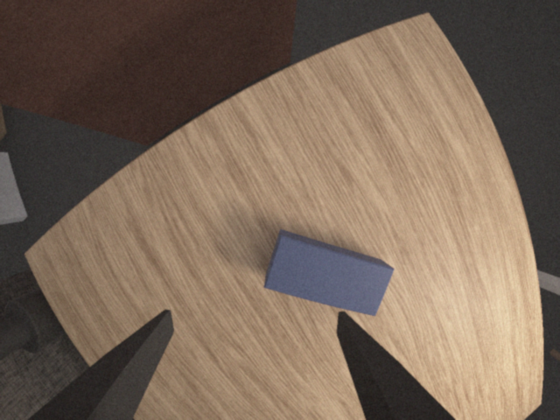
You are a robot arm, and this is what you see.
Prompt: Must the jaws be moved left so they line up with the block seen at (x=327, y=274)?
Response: No.

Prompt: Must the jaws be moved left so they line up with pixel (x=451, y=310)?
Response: No.

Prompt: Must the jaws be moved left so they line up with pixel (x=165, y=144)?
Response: Yes.

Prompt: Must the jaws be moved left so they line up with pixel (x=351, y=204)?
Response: No.

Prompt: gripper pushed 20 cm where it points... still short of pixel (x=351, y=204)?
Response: No.

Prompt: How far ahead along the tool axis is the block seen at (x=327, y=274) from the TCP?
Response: Approx. 10.1 cm.

